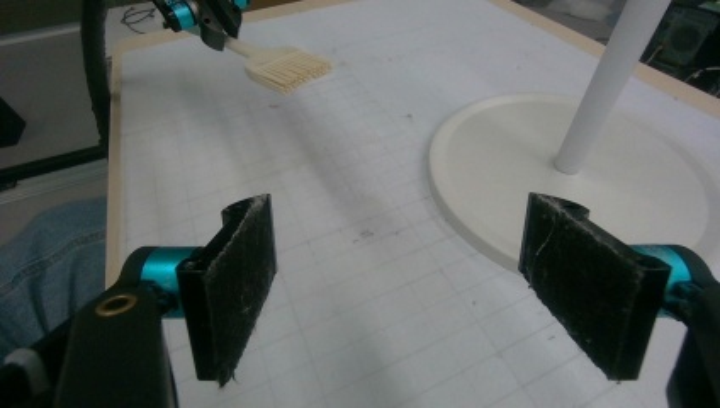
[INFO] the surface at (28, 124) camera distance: 149.3 centimeters
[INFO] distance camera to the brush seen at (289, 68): 18.7 centimeters
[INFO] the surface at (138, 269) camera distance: 7.4 centimeters
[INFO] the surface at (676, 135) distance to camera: 31.8 centimeters
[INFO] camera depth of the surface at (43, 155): 136.0 centimeters
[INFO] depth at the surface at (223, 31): 23.4 centimeters
